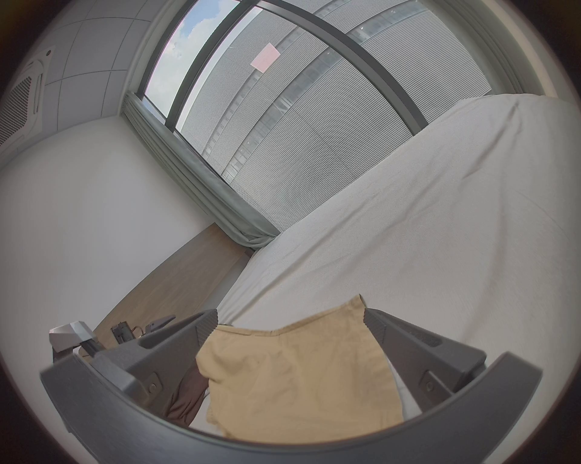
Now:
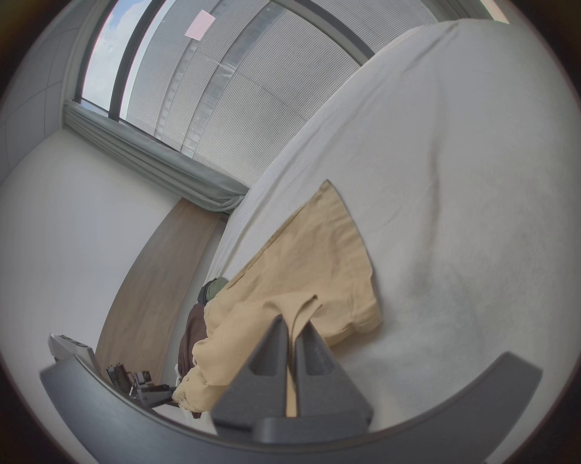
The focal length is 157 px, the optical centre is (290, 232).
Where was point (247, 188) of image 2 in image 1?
[277, 232]
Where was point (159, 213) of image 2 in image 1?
[188, 232]
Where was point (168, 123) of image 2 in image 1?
[217, 146]
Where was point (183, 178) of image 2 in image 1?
[219, 206]
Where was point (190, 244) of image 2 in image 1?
[209, 270]
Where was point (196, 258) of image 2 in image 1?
[212, 286]
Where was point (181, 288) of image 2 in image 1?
[188, 311]
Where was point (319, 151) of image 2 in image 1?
[358, 243]
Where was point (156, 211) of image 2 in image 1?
[186, 229]
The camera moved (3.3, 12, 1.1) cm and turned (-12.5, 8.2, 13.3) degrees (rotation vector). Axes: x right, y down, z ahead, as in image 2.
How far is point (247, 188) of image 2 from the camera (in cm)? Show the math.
Match in image 1: (277, 232)
Lens distortion: small
Without the rotation = (277, 232) rotated by (12.5, -8.2, -13.3) degrees = (250, 203)
Shift in y = 203 - 188 = 15 px
Pixels from centre = 203 - 232 = -29 px
Depth = (focal length * move down - pixels from centre * move ahead) / shift = (157 * 12 - (-29) * 1.1) / 15 = (1884 - (-31.9)) / 15 = 1915.9 / 15 = 127.7 cm
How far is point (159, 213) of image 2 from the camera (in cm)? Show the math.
Match in image 1: (188, 232)
Lens distortion: too large to triangulate
Depth by eye ≈ 102.1 cm
